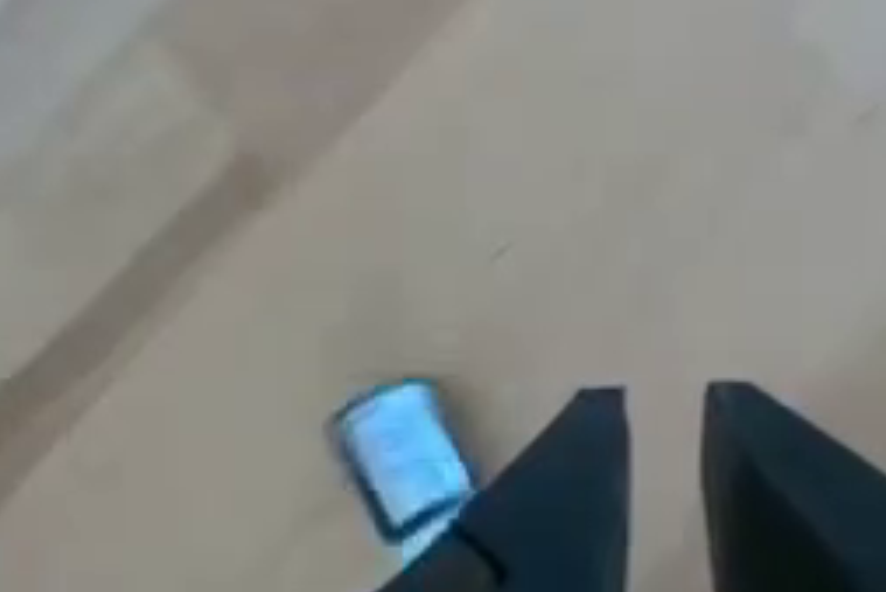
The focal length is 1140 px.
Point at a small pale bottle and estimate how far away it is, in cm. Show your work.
Pixel: (404, 457)
Edges: (361, 491), (454, 442)
Size in the image = √((454 − 361)² + (491 − 442)²) = 105 px
True size ≈ 1.8 cm
Depth = focal length × true size / size in the image = 1140 × 1.8 / 105 = 19.5 cm
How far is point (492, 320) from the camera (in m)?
0.194
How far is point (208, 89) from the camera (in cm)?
21.6
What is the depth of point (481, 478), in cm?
19.0
